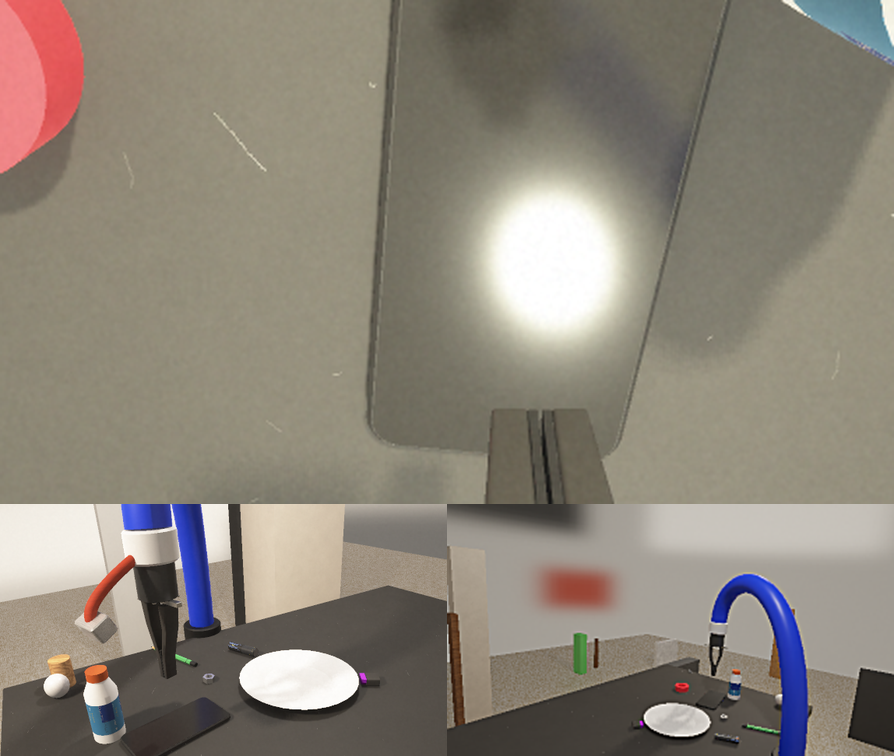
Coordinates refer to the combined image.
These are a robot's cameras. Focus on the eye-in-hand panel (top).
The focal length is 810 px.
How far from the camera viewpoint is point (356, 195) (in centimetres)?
21.2

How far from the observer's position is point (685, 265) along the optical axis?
0.713 feet

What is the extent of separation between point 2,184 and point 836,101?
21.3 centimetres

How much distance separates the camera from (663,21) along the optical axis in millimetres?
179

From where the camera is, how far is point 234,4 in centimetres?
19.0

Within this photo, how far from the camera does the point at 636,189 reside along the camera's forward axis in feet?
0.65

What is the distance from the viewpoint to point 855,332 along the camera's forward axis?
22.5cm

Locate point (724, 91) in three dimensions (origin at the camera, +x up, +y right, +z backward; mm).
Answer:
(39, 68, -195)

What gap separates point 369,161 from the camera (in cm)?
20.7

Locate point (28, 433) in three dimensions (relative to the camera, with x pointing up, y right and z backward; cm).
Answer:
(-5.5, -12.7, -25.3)

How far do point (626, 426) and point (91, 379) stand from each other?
0.523ft

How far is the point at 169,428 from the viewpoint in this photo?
250 millimetres

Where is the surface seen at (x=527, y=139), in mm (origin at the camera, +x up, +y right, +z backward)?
(27, 20, -194)

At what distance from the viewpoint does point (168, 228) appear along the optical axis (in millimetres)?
218
